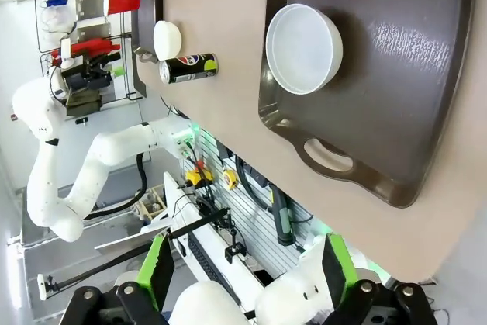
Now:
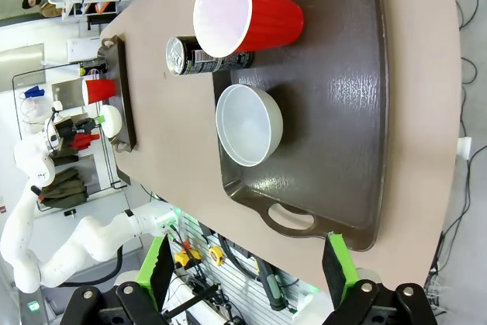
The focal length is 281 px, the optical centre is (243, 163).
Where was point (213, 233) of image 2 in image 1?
[230, 155]
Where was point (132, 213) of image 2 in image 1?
[147, 123]
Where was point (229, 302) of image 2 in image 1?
[234, 227]
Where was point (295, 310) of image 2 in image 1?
[303, 249]
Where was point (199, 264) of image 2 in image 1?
[210, 185]
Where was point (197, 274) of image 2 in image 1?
[206, 194]
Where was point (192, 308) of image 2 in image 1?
[196, 230]
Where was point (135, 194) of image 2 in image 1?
[149, 107]
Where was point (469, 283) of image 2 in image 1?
[465, 262]
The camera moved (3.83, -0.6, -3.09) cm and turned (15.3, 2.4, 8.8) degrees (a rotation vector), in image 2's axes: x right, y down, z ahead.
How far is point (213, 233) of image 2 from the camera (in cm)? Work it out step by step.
Same point in image 1: (230, 155)
Lens distortion: small
Corrected for the turn = (230, 155) rotated by (-15.3, -2.4, -8.8) degrees = (222, 234)
Disparity in x = 222 - 213 = 9 px, too small to triangulate
Depth ~ 94.0 cm
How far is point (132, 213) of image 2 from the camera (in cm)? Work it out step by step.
Same point in image 1: (147, 123)
Lens distortion: too large to triangulate
Depth ~ 104.5 cm
